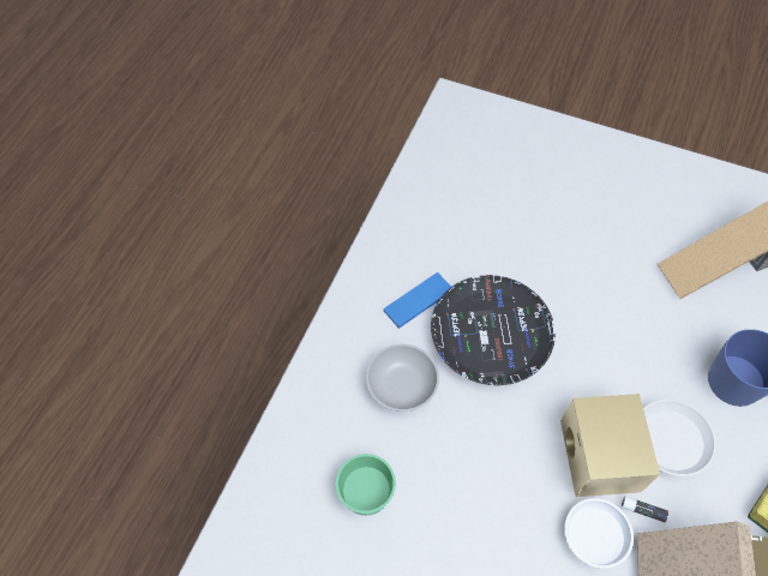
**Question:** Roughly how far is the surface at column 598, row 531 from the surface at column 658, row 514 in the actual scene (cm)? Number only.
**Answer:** 7.1

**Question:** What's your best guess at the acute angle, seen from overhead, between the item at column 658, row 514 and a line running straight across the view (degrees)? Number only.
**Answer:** 20

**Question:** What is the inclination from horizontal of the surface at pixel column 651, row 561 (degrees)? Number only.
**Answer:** 53

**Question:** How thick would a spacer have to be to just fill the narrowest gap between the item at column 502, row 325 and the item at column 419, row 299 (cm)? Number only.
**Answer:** 0.7

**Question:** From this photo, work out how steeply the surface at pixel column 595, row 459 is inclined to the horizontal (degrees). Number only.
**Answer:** 0

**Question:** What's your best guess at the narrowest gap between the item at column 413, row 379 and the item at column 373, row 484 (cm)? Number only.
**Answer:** 6.1

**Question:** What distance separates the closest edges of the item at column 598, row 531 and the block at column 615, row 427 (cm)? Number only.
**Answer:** 0.8

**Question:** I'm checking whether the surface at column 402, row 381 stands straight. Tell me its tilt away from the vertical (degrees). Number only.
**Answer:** 90

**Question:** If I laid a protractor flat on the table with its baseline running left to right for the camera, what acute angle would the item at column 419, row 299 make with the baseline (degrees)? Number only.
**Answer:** 38

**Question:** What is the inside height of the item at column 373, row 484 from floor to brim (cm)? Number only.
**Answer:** 2.7

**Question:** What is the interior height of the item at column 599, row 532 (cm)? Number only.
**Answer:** 1.5

